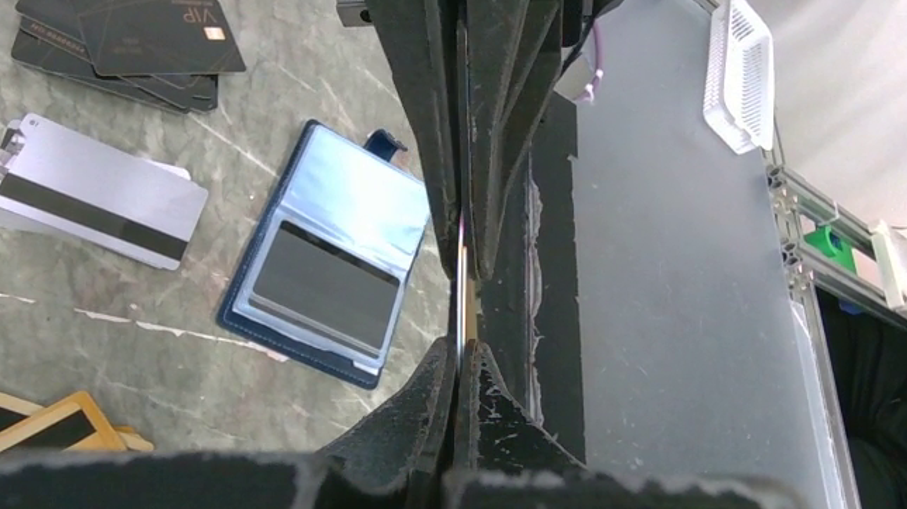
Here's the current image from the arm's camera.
Which way the black card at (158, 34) moves to reach the card holder at (315, 291), left or right in the image: right.
The vertical direction in the picture that takes the black card to the card holder at (315, 291) is down.
